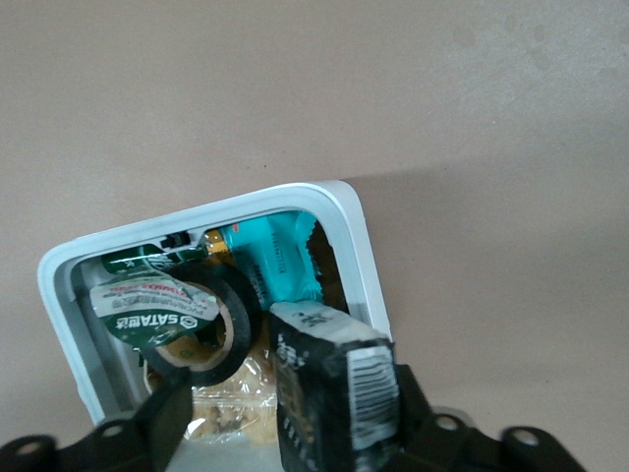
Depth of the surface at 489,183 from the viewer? 245 millimeters
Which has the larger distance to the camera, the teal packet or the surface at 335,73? the surface at 335,73
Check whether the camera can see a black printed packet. yes
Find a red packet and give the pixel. This photo doesn't show any red packet.
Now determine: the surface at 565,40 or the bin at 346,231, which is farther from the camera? the surface at 565,40
